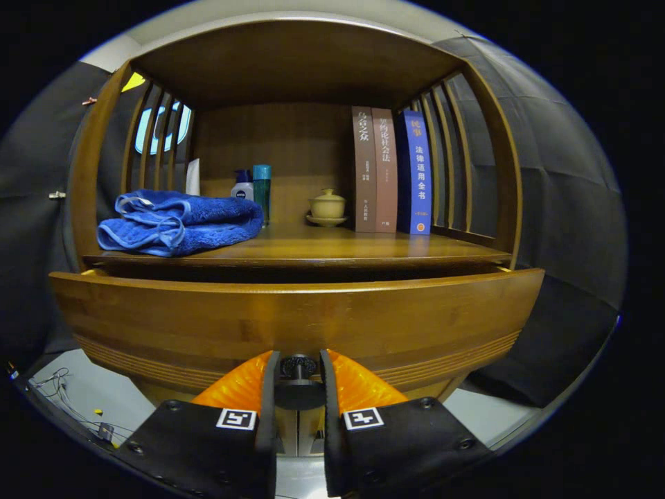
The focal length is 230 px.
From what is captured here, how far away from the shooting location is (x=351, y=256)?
0.196 m

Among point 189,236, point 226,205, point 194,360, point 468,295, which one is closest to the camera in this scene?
point 194,360

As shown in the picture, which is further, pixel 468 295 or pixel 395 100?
pixel 395 100

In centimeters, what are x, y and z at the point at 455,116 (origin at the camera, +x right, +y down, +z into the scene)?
(22.7, -26.6, 28.6)

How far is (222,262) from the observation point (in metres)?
0.174

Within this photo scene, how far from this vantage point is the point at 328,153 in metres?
0.504

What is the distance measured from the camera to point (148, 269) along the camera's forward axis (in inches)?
6.37

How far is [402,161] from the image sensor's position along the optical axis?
0.361m

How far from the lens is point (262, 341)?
0.419ft

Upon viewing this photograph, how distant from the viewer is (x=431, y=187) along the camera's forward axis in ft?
1.249

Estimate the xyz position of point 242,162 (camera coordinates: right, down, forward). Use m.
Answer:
(-0.208, -0.243, 0.476)

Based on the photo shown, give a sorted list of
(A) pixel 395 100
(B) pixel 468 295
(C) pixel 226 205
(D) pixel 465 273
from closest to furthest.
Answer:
1. (B) pixel 468 295
2. (D) pixel 465 273
3. (C) pixel 226 205
4. (A) pixel 395 100

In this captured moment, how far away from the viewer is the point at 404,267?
19.3 centimetres

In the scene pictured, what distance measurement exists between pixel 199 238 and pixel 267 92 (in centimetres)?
45.8

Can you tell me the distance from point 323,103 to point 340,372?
630 millimetres

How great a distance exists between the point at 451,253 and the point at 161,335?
27.5 cm

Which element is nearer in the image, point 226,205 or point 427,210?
point 226,205

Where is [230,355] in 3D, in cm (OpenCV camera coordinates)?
(-6.6, 8.2, 12.5)

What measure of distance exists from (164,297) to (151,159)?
36.4 cm

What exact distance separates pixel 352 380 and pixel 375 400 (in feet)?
0.070

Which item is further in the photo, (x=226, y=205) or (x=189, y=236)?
(x=226, y=205)

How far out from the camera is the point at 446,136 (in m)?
0.328

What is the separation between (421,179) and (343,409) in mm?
379
